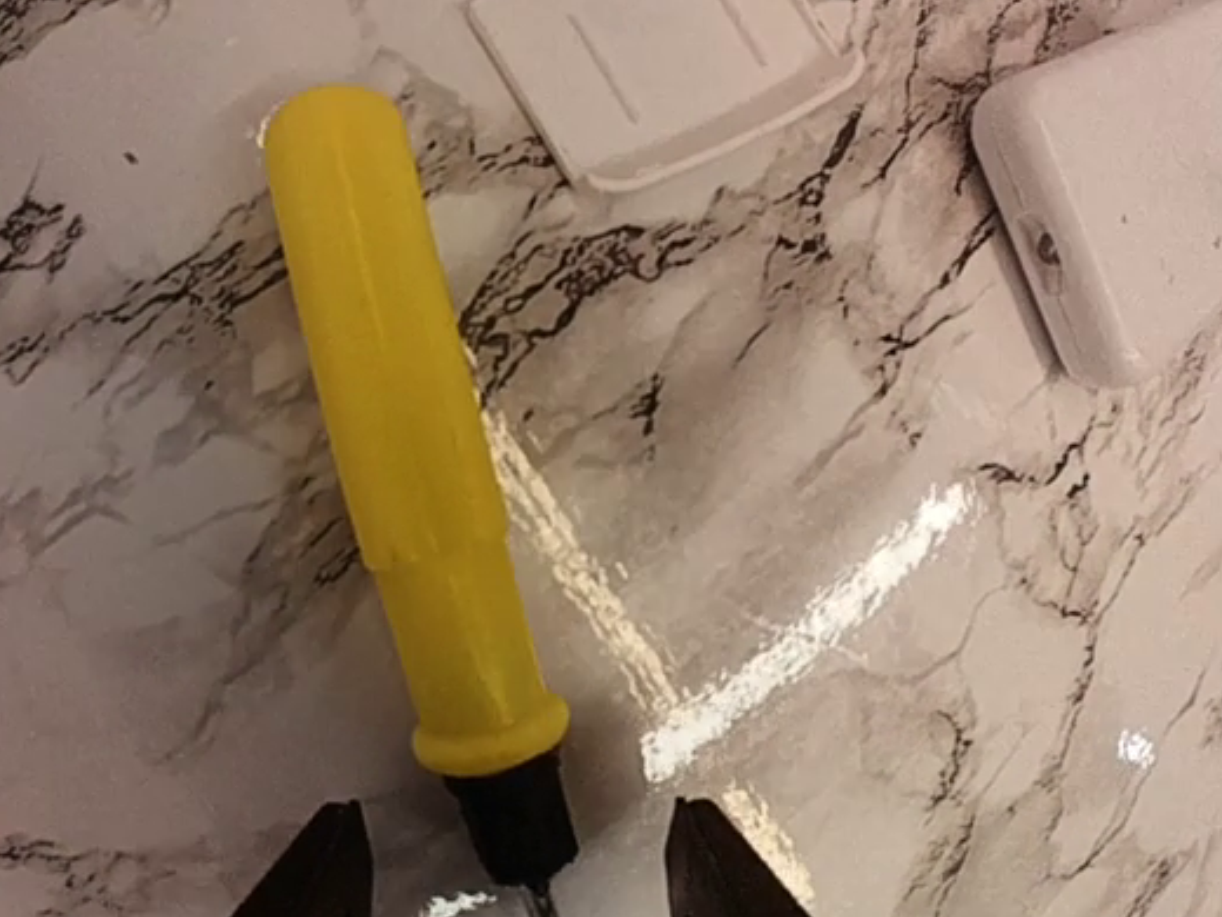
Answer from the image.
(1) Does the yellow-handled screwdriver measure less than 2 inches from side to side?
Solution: Yep.
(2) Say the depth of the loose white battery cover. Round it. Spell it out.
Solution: Four inches.
